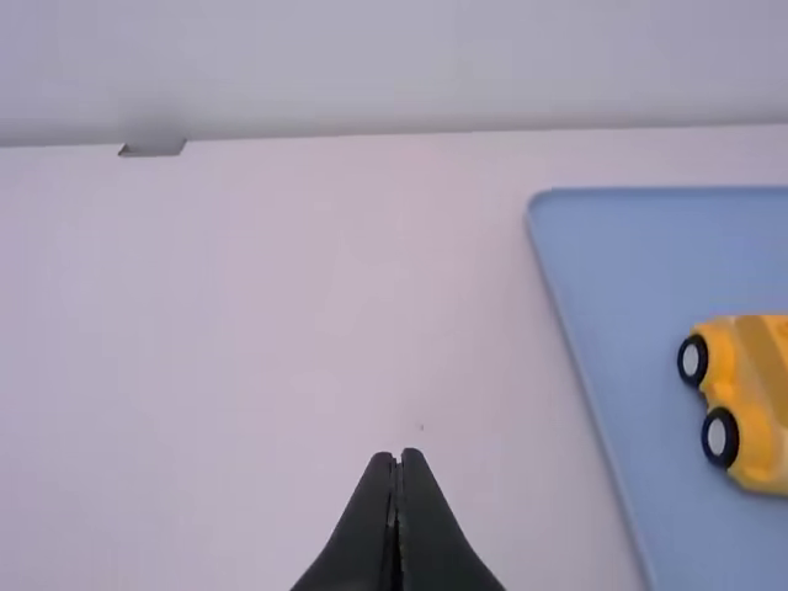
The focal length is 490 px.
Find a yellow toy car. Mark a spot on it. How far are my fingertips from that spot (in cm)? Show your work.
Where the fingertips would meet: pixel (399, 478), depth ≈ 9.5 cm
Yellow toy car: pixel (734, 356), depth ≈ 24.3 cm
Forward = object depth - fingertip depth = 24.3 - 9.5 = 14.8 cm
Right of the fingertips ≈ 17.1 cm
Down from the fingertips ≈ -0.7 cm
Distance = √(forward² + right² + down²) = √(14.8² + 17.1² + (-0.7)²) = 22.6 cm
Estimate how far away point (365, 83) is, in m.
0.502
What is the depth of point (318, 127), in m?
0.533
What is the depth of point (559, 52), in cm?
48.2
